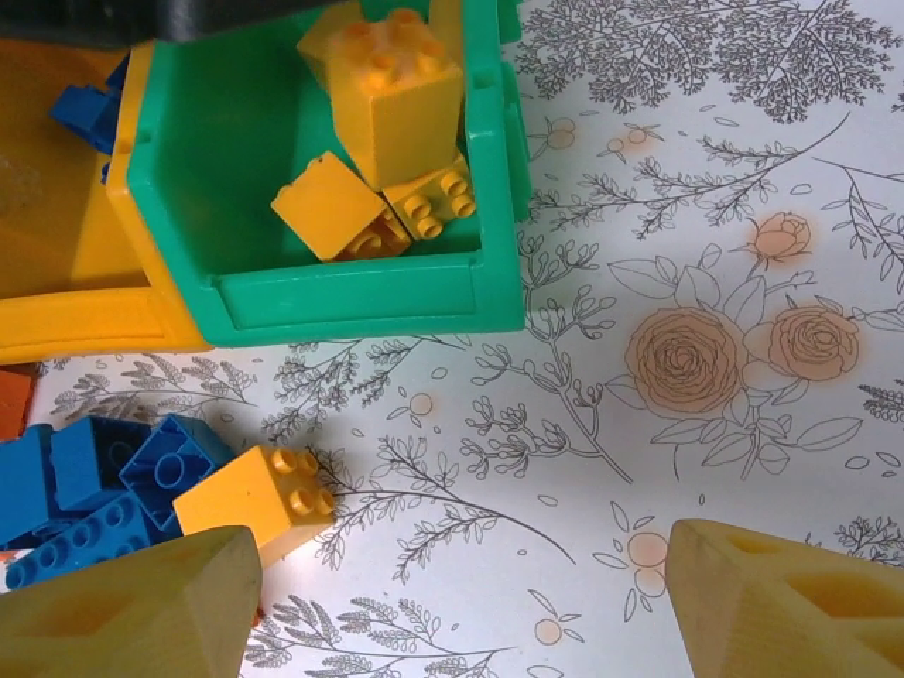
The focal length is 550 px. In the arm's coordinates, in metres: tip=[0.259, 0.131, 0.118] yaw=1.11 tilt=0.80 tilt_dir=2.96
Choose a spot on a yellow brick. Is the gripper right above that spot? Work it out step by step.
Yellow brick: at (262, 495)
Going straight down, the gripper lands at: (543, 535)
Error right in the picture ≈ -0.089 m
Error up in the picture ≈ 0.014 m
Picture right, in the arm's axes = (cos(yaw), sin(yaw)) = (cos(1.11), sin(1.11)) = (0.445, 0.896)
Picture up, in the arm's axes = (-sin(yaw), cos(yaw)) = (-0.896, 0.445)
Move = error right · picture right + error up · picture up = -0.089 · (0.445, 0.896) + 0.014 · (-0.896, 0.445) = (-0.052, -0.074) m
Target = tip + move = (0.259, 0.131) + (-0.052, -0.074) = (0.207, 0.057) m
Length of the move = √((-0.052)² + (-0.074)²) = 0.090 m
Lined up (within 0.02 m)? 0.090 ≥ 0.02, so no
